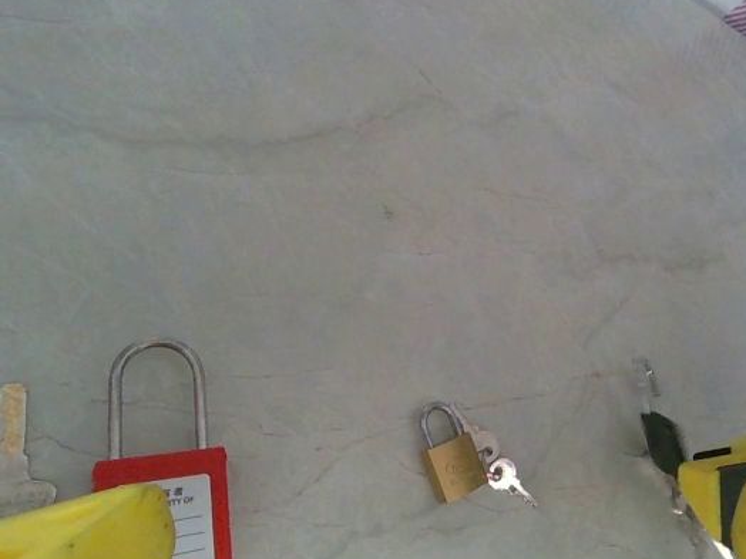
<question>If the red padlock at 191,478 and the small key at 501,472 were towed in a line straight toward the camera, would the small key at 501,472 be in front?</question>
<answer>no</answer>
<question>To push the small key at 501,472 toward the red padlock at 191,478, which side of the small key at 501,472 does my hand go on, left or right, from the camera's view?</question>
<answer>right</answer>
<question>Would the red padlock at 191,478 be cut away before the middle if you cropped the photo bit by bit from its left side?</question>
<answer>yes</answer>
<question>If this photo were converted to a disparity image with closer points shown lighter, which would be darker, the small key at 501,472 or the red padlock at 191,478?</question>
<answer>the small key</answer>
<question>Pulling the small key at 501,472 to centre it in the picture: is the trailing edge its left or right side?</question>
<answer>right</answer>
